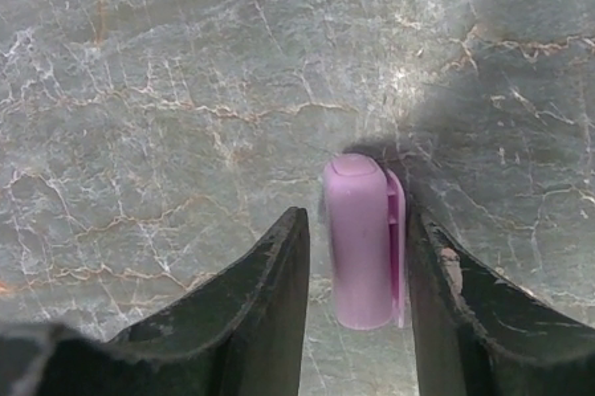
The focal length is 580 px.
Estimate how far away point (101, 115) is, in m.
0.177
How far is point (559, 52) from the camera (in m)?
0.130
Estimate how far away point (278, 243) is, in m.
0.114
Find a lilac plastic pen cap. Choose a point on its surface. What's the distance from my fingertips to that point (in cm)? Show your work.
Where the fingertips would meet: at (358, 221), depth ≈ 14.9 cm
Lilac plastic pen cap: at (366, 208), depth ≈ 14.3 cm
Forward = object depth - fingertip depth = 14.3 - 14.9 = -0.6 cm
Right of the fingertips ≈ 0.2 cm
Down from the fingertips ≈ -0.4 cm
Straight-line distance = √(forward² + right² + down²) = √((-0.6)² + 0.2² + (-0.4)²) = 0.7 cm
